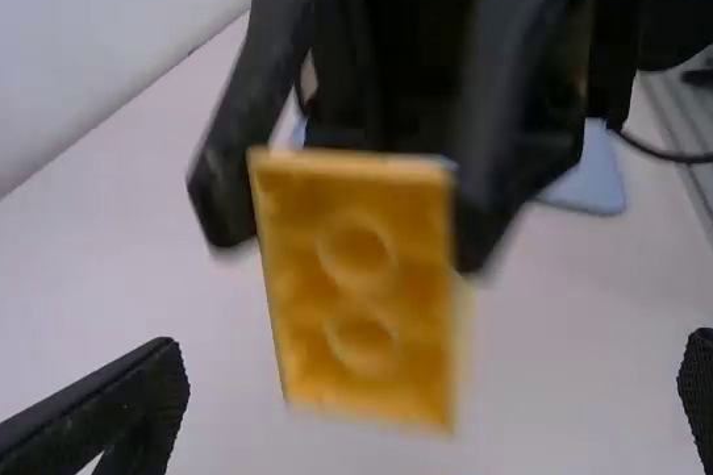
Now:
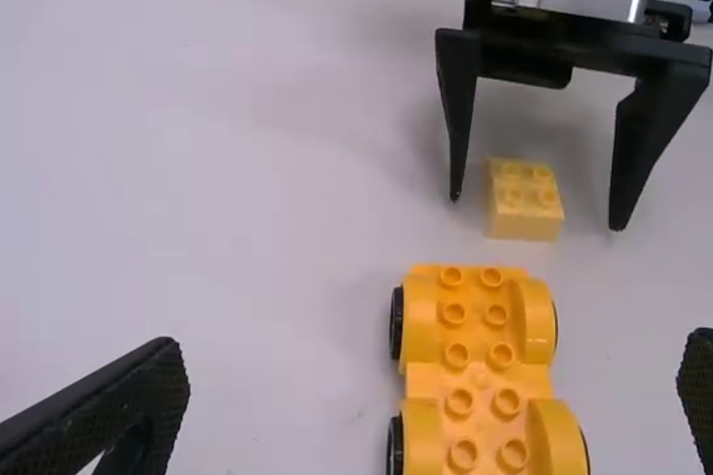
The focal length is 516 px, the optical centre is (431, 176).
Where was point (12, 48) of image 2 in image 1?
[61, 306]
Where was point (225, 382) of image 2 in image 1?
out of view
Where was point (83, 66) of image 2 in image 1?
[120, 319]
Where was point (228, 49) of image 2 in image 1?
[235, 287]
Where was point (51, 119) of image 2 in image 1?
hidden
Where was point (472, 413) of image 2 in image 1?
out of view
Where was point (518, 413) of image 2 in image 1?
out of view
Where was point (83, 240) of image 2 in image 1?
out of view
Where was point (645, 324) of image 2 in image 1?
out of view
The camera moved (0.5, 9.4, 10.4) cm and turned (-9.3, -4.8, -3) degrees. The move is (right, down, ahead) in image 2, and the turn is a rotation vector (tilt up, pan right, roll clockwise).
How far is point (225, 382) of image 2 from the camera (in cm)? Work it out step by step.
Match in image 1: out of view, so can't triangulate
Depth ≈ 18.5 cm
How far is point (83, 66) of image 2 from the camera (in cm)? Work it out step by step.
Match in image 1: (120, 319)
Lens distortion: small
With the camera's turn undone = (120, 319) rotated by (9.3, 4.8, 3) degrees = (179, 214)
Disparity in y = 214 − 66 = 148 px
Pixels from centre = 214 − 176 = 38 px
Depth = (focal length × move down − pixels from centre × move ahead) ÷ disparity = (516 × 9.4 − 38 × 10.4) ÷ 148 = (4850.4 − 395.2) ÷ 148 = 4455.2 ÷ 148 = 30.1 cm
